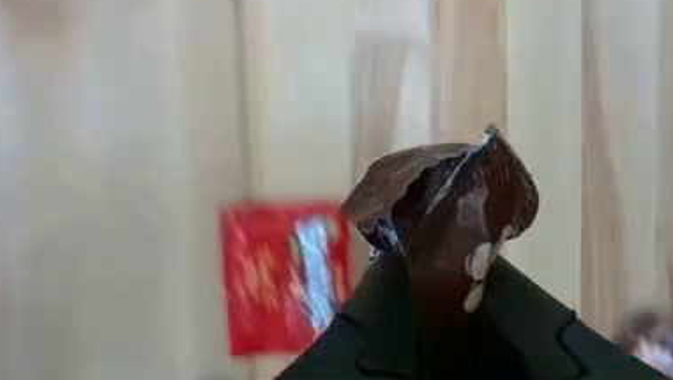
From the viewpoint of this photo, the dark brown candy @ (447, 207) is 8.3 cm away.
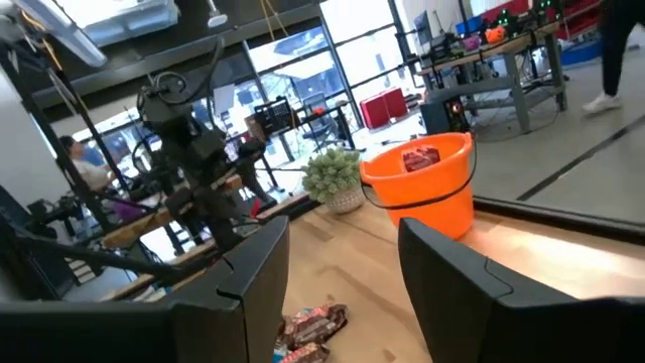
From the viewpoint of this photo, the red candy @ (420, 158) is 56.2 cm away.
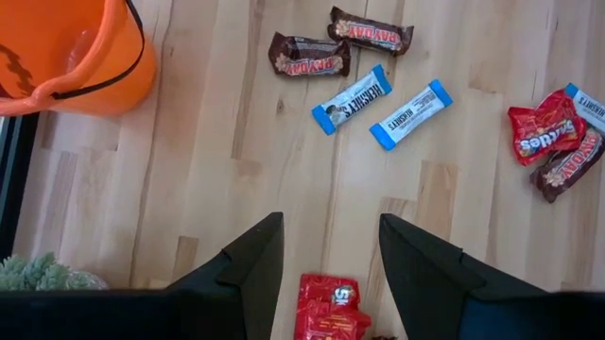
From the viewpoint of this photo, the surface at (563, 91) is 34.3 cm away.
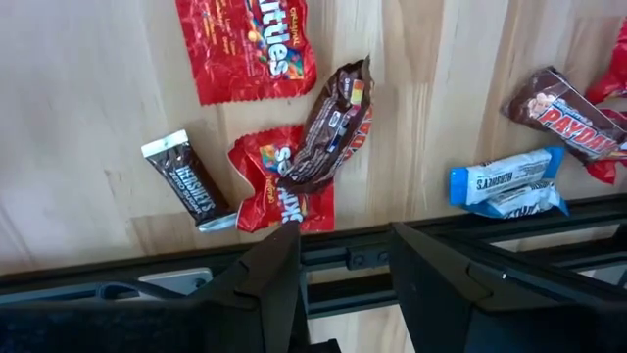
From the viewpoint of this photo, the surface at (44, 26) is 16.0 cm away.
